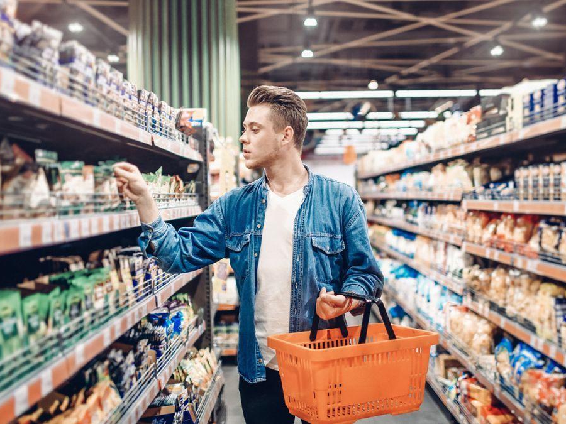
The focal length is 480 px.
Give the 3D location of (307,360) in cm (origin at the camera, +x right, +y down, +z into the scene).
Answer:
(8, 46, 149)

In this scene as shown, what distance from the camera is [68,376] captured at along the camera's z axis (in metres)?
1.37

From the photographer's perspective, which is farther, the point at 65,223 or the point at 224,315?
the point at 224,315

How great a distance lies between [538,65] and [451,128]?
694 centimetres

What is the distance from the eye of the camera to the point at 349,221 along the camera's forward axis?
6.49 ft

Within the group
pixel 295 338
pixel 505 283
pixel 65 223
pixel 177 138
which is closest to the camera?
pixel 65 223

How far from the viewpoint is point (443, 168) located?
456cm

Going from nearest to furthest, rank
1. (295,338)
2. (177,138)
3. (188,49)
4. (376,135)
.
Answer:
(295,338) < (177,138) < (188,49) < (376,135)

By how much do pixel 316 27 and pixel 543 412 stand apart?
6830mm

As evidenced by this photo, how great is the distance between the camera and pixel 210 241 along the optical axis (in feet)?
6.76

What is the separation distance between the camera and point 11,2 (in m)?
1.27

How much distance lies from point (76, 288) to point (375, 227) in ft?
21.7

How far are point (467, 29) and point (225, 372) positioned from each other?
21.9 feet

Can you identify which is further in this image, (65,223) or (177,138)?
(177,138)

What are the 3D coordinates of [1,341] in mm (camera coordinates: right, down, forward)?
(-667, 307, 1176)

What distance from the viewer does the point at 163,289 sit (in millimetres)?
2306

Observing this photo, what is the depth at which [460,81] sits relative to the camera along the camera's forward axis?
11.0m

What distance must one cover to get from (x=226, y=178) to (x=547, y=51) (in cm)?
790

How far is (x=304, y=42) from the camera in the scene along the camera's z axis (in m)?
7.71

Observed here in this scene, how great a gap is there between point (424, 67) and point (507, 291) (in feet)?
26.2

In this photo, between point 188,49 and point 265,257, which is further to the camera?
point 188,49

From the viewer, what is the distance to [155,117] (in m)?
2.26

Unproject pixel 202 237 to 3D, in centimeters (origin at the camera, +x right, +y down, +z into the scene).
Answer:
(-34, 11, 205)
